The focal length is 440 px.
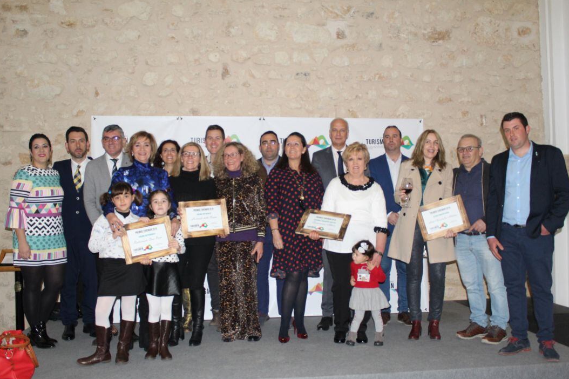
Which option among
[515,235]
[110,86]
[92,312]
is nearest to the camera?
[515,235]

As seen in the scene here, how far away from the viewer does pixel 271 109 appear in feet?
16.1

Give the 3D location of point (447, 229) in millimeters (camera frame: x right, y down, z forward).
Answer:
(1261, 312, 3441)

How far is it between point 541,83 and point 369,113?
2110 mm

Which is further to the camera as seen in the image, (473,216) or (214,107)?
(214,107)

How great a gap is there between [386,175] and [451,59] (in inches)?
76.7

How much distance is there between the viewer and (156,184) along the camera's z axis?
131 inches

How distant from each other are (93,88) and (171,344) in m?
2.81

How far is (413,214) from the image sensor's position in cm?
358

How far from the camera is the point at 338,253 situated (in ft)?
11.4

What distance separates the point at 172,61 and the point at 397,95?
2.53m

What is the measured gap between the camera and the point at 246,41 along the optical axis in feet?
16.0

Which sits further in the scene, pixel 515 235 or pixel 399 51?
pixel 399 51

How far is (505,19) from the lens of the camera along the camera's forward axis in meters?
5.20

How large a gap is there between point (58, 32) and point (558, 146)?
558 centimetres

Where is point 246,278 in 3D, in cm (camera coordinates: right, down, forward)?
(-30, 71, 356)

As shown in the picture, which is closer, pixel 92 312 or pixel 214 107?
pixel 92 312

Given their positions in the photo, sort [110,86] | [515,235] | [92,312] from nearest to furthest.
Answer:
1. [515,235]
2. [92,312]
3. [110,86]

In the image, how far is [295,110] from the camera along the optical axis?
16.2 feet

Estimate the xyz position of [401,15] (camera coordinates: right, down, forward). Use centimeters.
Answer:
(134, -199, 508)

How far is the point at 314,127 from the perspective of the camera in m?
4.82

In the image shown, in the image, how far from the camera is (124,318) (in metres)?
3.13

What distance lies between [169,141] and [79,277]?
1.67 m
